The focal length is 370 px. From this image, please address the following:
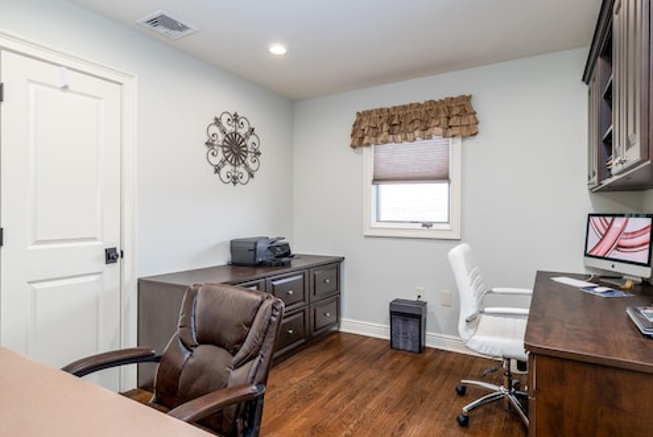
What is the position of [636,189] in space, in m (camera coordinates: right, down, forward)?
(2.17, -0.20, 2.49)

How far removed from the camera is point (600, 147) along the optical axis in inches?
89.9

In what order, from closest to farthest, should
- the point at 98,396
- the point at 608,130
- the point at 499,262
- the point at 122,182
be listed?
1. the point at 98,396
2. the point at 608,130
3. the point at 122,182
4. the point at 499,262

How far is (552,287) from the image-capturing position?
93.3 inches

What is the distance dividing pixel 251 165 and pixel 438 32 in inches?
81.9

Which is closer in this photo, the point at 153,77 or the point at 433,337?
the point at 153,77

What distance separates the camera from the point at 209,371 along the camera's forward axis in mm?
1457

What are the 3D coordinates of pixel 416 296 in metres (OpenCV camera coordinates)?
(0.88, 0.76, 3.57)

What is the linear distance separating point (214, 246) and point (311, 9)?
6.85 feet

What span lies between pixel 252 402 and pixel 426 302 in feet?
8.04

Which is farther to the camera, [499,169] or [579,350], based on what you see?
[499,169]

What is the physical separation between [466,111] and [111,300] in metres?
3.20

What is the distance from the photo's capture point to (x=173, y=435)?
0.91 meters

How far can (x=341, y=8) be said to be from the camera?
7.67 feet

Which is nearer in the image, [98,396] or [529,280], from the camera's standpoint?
[98,396]

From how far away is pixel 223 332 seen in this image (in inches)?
58.6

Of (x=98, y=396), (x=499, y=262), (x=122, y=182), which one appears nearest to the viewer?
(x=98, y=396)

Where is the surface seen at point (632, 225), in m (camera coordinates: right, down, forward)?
(1.96, 0.04, 2.28)

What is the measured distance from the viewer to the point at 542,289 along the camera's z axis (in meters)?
2.30

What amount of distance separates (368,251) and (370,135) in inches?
47.2

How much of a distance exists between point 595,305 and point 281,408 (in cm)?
197

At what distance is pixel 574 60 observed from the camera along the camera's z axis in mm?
2835

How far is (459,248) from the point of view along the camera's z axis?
7.94ft
